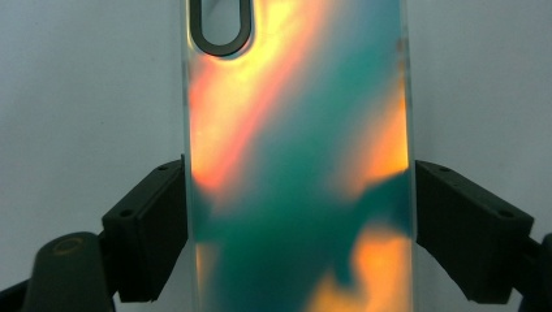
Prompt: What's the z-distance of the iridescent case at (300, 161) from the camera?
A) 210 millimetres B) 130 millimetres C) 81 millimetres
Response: C

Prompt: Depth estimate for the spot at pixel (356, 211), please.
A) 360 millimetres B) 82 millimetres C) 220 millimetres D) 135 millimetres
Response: B

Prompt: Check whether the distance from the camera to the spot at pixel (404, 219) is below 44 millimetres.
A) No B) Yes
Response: A

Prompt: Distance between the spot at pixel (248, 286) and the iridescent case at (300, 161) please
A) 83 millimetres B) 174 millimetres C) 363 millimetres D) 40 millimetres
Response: D

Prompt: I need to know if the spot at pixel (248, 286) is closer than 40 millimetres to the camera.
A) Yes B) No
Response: B

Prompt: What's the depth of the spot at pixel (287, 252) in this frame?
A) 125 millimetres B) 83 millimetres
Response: B

